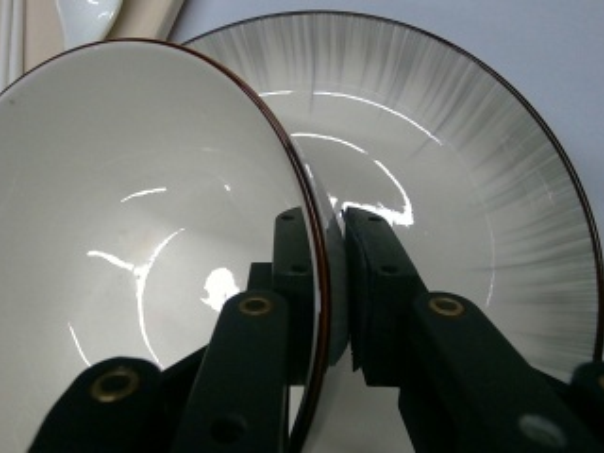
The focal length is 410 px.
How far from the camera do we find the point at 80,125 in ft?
0.459

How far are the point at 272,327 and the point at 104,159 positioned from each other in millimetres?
124

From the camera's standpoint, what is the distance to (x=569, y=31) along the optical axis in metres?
0.162

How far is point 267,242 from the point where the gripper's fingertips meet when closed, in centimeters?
5.2

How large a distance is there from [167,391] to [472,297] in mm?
104

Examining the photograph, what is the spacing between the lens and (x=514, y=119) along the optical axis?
122 millimetres

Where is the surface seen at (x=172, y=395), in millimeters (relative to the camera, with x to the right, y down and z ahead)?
(-20, 26, 62)

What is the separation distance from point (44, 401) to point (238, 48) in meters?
0.161

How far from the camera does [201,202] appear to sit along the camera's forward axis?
167 mm

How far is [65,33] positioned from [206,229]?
0.443 ft

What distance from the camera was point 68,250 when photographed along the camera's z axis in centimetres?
16.9

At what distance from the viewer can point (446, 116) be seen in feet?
0.455

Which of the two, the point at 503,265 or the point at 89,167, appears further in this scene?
the point at 89,167

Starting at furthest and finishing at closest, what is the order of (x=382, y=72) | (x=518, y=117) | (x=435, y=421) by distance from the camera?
1. (x=382, y=72)
2. (x=518, y=117)
3. (x=435, y=421)

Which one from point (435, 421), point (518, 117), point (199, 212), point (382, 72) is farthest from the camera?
point (199, 212)

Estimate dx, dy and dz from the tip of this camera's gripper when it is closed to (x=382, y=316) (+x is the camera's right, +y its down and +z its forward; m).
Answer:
(0.009, 0.010, -0.035)

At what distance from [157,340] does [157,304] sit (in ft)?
0.048

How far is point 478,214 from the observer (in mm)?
134

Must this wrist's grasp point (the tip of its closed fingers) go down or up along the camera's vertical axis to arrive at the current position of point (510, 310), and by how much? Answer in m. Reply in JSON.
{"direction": "down", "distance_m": 0.018}

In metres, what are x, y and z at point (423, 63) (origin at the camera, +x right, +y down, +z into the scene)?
(0.040, -0.054, 0.137)

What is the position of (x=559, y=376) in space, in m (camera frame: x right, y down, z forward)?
(0.064, 0.038, 0.103)

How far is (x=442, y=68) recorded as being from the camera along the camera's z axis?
134 mm

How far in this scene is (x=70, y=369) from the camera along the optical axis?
169mm

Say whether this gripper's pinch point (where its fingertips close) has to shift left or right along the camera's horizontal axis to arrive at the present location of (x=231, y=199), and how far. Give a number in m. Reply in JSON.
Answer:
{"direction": "left", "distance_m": 0.034}

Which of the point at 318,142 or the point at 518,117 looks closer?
the point at 518,117

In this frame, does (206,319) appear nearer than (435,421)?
No
